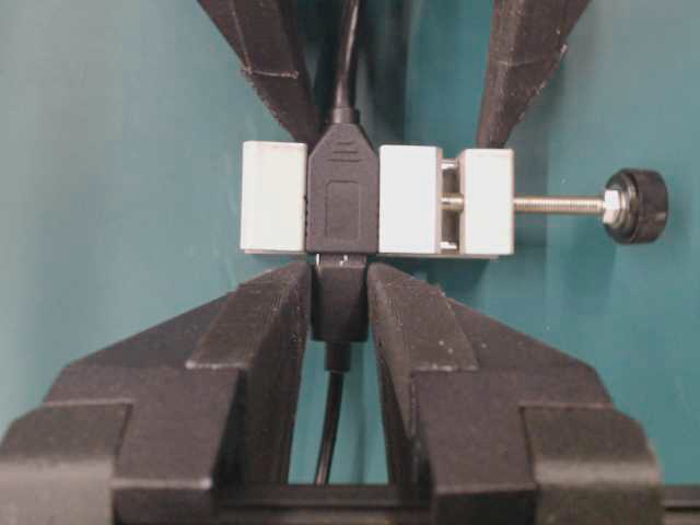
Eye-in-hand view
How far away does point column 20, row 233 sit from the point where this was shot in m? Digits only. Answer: 0.183
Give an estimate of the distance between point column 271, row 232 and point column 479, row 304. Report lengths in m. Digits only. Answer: 0.064
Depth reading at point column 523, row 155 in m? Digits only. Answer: 0.194
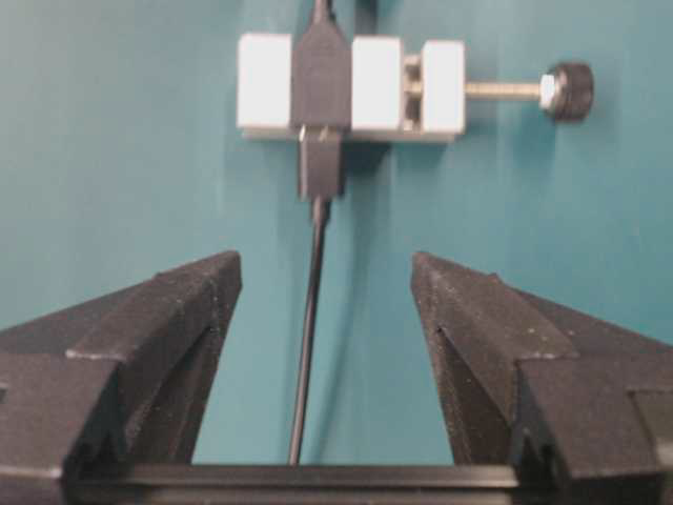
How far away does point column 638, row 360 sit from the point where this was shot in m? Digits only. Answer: 0.085
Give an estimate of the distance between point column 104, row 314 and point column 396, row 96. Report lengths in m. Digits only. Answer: 0.118
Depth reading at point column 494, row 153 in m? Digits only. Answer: 0.220
